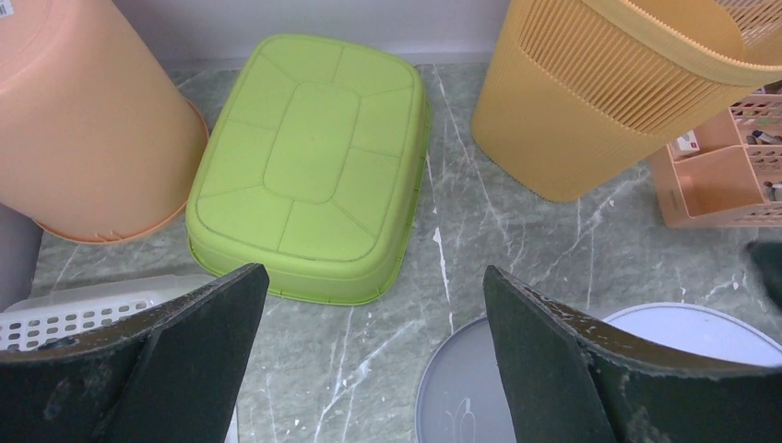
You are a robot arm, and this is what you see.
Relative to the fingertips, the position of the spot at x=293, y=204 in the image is higher.
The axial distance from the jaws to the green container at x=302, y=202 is 223 mm.
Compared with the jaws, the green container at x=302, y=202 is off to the left.
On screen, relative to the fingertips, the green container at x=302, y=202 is higher.
